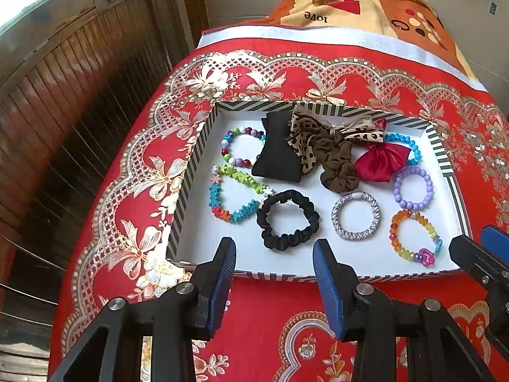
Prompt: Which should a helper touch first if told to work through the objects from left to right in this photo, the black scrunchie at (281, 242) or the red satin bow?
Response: the black scrunchie

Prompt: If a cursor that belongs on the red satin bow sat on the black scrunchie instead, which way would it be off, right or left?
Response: left

